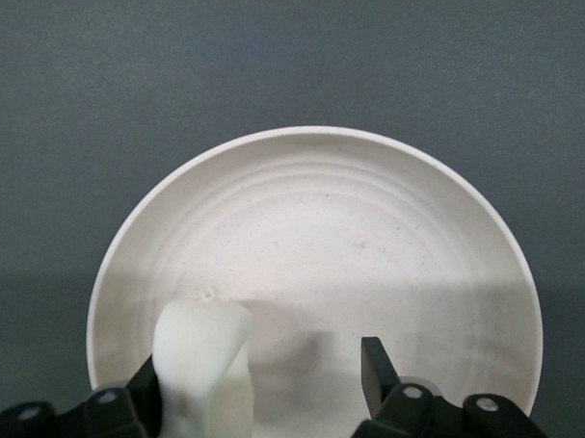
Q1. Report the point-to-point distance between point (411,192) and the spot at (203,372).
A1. 11.3 centimetres.

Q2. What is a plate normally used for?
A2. Holding or serving food

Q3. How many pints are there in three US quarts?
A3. Three US quarts make six US pints.

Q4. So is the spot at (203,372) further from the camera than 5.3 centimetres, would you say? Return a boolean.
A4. True

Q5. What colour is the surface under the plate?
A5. Dark grey

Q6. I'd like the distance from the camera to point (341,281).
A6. 18.2 centimetres.

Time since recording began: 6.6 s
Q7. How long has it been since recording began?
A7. 6.6 seconds

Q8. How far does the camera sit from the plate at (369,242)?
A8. 17.9 centimetres.

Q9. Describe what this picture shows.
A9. A round white plate lies on a plain surface, with a smooth off-white object over it beside one of two gripper fingers.

